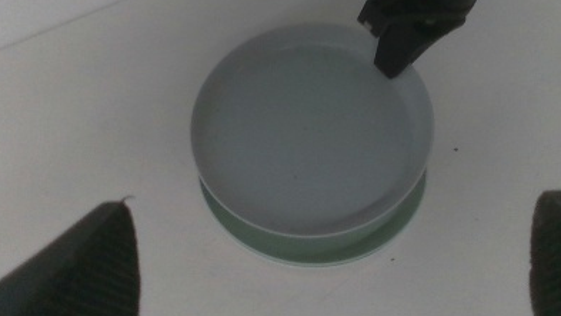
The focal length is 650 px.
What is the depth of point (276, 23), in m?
0.693
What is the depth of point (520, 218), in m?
0.529
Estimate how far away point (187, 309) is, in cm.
47.0
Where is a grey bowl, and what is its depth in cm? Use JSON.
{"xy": [313, 120], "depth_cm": 51.9}
